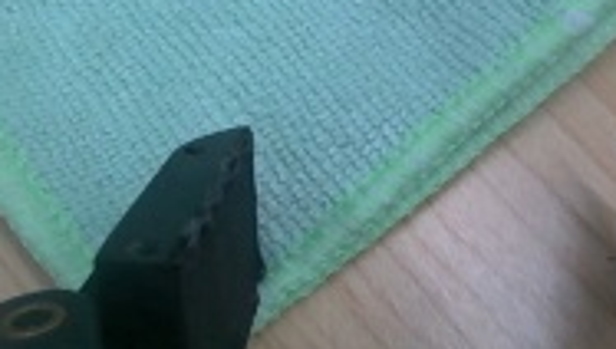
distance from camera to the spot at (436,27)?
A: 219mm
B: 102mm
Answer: B
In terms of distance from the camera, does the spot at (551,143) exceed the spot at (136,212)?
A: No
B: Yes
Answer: B
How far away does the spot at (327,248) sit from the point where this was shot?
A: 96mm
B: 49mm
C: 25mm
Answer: A
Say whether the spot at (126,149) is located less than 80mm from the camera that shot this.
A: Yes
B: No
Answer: B
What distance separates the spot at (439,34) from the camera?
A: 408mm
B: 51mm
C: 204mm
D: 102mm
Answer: D
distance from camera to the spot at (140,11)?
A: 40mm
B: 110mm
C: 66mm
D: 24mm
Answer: B
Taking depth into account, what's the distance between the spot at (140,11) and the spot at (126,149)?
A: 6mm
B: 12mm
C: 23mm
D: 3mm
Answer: C
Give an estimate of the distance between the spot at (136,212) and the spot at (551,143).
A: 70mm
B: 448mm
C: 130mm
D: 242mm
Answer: A
